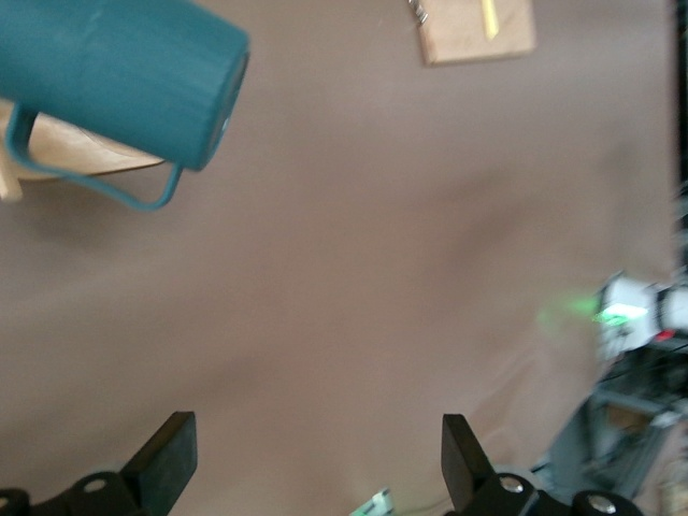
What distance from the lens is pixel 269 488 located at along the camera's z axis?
1.765ft

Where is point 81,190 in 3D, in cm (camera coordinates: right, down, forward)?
(-25.3, -6.8, 39.3)

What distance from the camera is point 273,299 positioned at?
52.7 cm

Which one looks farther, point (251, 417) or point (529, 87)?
point (529, 87)

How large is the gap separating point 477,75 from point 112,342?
0.729m

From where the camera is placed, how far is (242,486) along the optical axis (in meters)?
0.514

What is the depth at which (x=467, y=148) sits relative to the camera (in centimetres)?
75.7

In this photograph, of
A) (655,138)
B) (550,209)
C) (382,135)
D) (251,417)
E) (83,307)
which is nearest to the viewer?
(83,307)

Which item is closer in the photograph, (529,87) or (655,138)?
(529,87)

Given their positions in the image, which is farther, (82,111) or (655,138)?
(655,138)

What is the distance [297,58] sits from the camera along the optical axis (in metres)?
0.528

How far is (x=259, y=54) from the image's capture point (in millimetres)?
496

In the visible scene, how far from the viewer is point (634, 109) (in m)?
1.267

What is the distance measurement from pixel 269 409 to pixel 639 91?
4.728 feet

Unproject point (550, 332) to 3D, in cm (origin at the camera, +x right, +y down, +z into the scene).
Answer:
(49.0, 16.9, 99.9)

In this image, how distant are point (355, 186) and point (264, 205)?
14.7cm

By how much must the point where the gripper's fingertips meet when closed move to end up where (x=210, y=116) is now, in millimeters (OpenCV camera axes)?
(-56, -133, 36)

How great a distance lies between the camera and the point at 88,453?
0.408 meters

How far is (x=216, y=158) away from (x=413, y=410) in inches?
19.91

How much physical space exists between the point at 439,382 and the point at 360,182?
1.264 feet

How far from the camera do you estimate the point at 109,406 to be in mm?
417

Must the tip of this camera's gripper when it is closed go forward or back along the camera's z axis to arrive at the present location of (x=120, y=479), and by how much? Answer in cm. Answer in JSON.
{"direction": "back", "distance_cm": 5.8}

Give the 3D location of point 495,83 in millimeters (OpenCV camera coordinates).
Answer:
(285, -346, 799)

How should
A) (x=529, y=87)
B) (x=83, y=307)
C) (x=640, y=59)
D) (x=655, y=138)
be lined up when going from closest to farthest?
(x=83, y=307) < (x=529, y=87) < (x=640, y=59) < (x=655, y=138)

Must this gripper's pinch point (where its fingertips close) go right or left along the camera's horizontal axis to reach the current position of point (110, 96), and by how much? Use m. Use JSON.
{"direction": "left", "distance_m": 0.098}

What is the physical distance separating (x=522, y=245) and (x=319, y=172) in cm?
54.1

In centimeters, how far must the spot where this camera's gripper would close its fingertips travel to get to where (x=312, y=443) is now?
45.5
